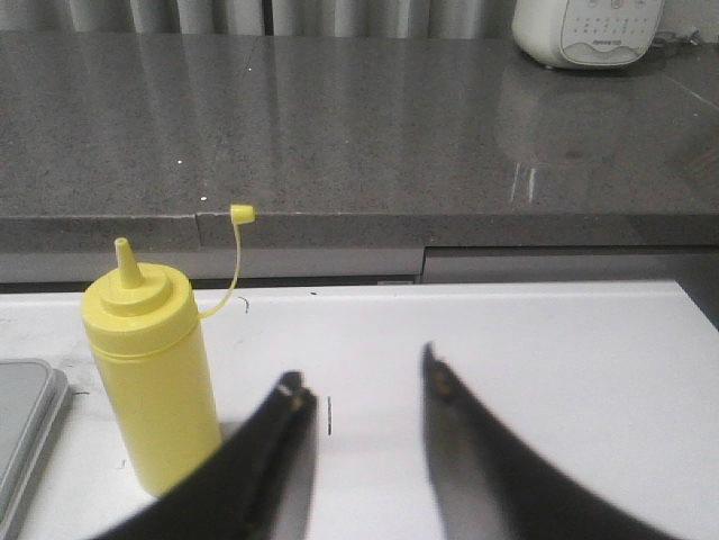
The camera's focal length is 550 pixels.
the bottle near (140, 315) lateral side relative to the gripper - left
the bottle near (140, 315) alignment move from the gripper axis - left: 0.122 m, down: 0.066 m
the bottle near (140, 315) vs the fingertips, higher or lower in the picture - higher
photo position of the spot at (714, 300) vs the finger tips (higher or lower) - higher
